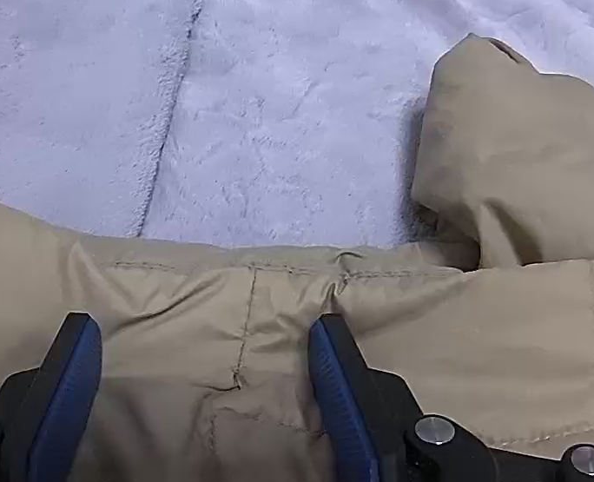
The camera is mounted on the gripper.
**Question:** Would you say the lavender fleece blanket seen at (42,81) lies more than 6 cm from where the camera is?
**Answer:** yes

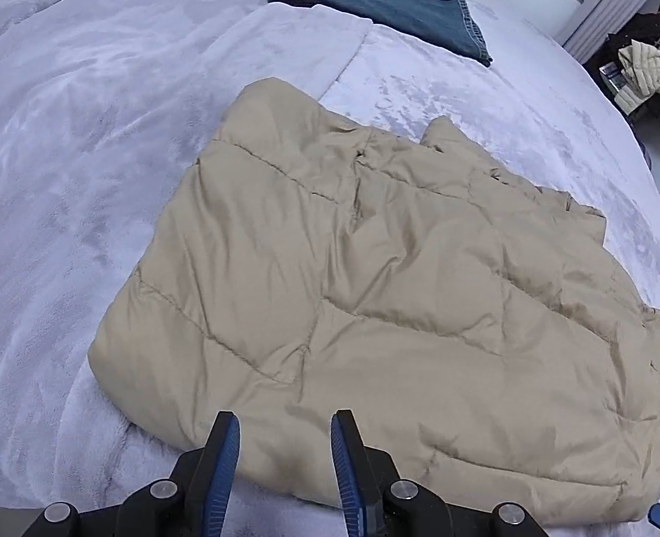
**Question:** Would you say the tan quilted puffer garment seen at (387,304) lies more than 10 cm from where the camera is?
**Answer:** yes

